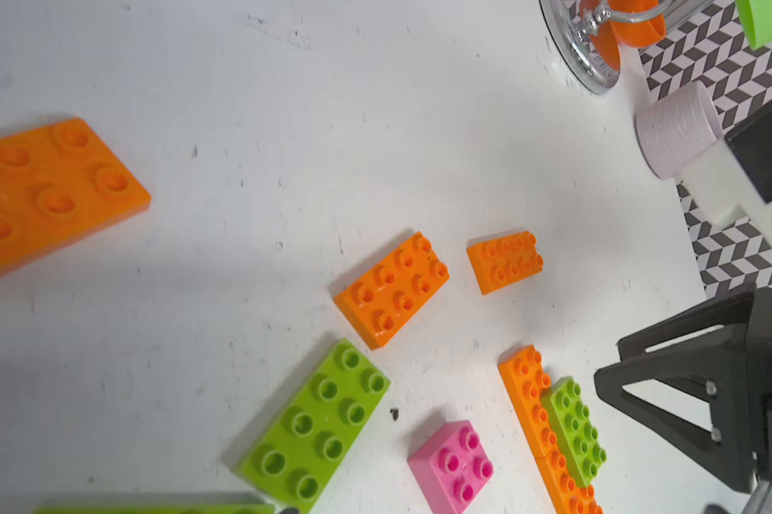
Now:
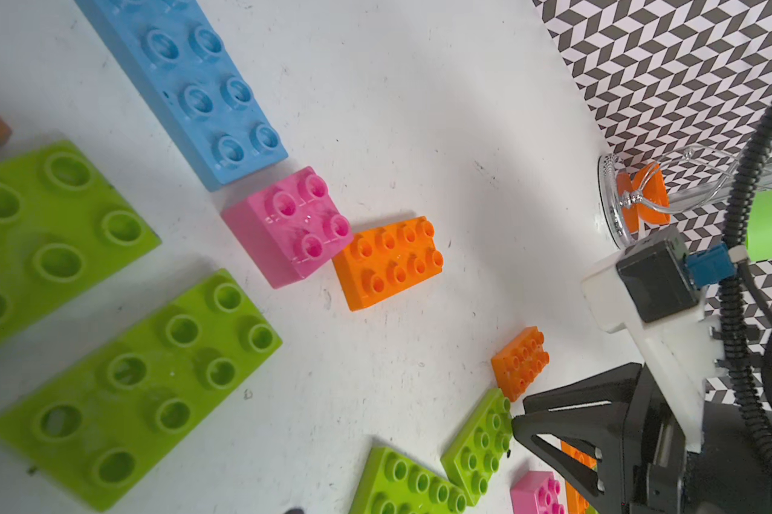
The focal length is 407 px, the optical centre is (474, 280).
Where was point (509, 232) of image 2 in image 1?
[357, 110]
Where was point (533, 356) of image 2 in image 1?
[419, 272]
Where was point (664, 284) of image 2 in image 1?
moved
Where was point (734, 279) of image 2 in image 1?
moved
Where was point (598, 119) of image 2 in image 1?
out of view
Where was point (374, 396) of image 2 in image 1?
[25, 437]
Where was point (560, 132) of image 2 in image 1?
out of view
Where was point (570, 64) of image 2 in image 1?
out of view
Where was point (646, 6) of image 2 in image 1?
out of view
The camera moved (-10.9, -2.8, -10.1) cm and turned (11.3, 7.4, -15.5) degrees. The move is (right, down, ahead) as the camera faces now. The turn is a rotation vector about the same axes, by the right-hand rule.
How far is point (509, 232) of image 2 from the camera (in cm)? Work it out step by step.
In image 1: (357, 110)
Lens distortion: small, but non-square pixels can throw off triangulation
Depth by eye: about 34.8 cm
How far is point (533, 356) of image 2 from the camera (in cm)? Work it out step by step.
In image 1: (419, 272)
Lens distortion: small
Without the rotation = (419, 272) rotated by (-11.3, -7.4, 15.5) degrees = (357, 331)
Parallax in x = 357 - 533 = -176 px
Pixels from centre = 357 - 474 = -117 px
Depth = (focal length * move right - pixels from centre * move ahead) / parallax = (407 * (-10.9) - (-117) * (-10.1)) / (-176) = (-4436.3 - 1181.7) / (-176) = -5618 / (-176) = 31.9 cm
